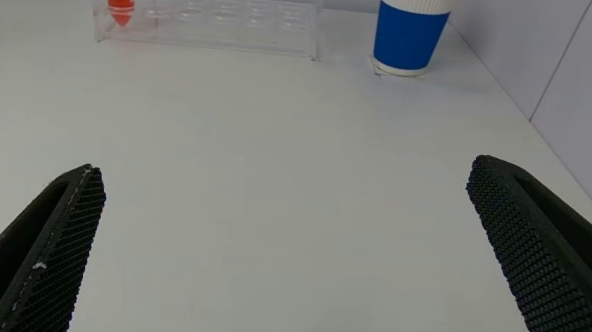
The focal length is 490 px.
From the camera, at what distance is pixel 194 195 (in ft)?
1.07

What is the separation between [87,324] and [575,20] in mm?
438

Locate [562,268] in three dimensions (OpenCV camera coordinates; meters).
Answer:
(0.047, 0.019, 0.090)

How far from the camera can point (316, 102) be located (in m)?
0.46

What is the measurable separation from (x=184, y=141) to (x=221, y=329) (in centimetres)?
17.6

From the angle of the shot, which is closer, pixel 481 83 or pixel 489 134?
pixel 489 134

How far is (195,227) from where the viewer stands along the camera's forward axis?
302mm

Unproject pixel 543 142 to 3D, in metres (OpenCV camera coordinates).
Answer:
(0.216, -0.019, 0.451)

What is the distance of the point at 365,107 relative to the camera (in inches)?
18.07

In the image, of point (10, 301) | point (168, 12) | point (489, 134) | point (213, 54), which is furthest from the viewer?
point (168, 12)

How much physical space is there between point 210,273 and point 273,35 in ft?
1.14

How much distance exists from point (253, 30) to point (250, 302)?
36.9 centimetres

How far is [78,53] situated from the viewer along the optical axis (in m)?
0.48

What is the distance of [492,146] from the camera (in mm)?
434

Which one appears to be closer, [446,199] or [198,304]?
[198,304]

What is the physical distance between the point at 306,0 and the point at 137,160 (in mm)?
420

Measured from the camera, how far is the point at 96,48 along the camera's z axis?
0.49m

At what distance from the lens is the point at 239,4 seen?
0.62 metres

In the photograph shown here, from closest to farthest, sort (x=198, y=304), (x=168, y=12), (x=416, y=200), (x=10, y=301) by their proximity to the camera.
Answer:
1. (x=10, y=301)
2. (x=198, y=304)
3. (x=416, y=200)
4. (x=168, y=12)

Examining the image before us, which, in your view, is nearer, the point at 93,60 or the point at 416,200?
the point at 416,200

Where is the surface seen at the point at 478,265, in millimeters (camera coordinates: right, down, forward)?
(112, 63, 311)

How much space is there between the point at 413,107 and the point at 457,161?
88 millimetres

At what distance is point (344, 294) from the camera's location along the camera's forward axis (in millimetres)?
276
